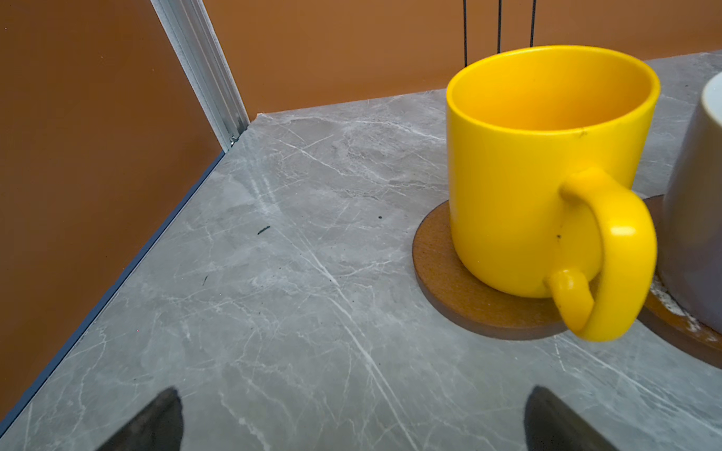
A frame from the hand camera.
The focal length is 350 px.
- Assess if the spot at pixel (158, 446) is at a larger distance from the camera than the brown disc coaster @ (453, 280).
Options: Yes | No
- No
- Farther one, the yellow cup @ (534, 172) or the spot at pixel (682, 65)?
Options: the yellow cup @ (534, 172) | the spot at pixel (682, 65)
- the spot at pixel (682, 65)
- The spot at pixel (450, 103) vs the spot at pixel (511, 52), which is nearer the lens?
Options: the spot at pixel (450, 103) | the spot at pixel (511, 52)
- the spot at pixel (450, 103)
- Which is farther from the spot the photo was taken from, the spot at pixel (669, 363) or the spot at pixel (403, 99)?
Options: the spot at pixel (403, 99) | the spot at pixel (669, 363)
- the spot at pixel (403, 99)
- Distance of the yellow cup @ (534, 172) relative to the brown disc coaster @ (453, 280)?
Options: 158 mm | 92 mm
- 92 mm
